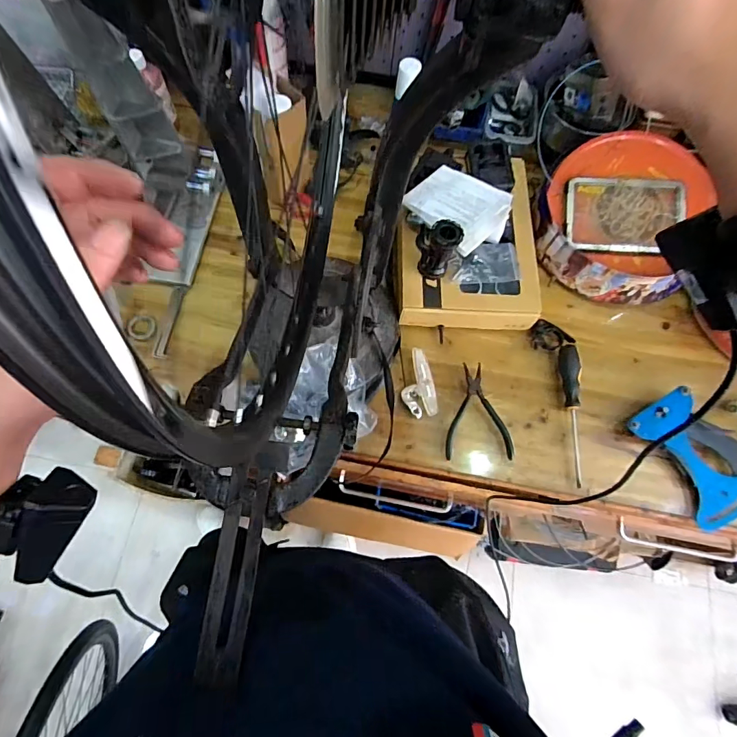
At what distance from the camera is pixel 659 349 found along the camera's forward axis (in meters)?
0.750

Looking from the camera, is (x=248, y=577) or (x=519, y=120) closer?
(x=248, y=577)

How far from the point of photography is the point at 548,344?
2.439 feet

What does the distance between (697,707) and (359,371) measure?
1610 millimetres

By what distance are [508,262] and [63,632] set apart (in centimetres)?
156.0

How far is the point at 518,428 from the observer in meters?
0.705

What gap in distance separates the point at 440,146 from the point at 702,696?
1768 mm

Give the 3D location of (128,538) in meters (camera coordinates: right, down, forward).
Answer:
(-0.758, 0.538, 1.301)

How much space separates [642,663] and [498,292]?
140.5cm

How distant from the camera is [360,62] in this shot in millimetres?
642

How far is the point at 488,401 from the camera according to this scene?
0.702m

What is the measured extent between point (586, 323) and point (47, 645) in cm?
163.0

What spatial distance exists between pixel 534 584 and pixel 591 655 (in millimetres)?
295

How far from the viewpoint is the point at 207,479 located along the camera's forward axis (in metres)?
0.295

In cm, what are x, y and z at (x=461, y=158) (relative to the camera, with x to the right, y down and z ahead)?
(16.0, -36.8, 78.9)

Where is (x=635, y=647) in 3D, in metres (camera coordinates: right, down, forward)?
(0.843, 0.889, 1.408)

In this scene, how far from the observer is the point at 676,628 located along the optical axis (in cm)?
141.0

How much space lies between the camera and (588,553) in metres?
1.038

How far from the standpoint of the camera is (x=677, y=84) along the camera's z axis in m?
0.228

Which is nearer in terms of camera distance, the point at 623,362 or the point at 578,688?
the point at 623,362

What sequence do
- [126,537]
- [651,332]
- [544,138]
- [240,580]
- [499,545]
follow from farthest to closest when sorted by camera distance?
[126,537]
[499,545]
[544,138]
[651,332]
[240,580]

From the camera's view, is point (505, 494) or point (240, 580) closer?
point (240, 580)

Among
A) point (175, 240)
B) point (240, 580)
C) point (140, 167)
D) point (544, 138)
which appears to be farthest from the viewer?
point (544, 138)
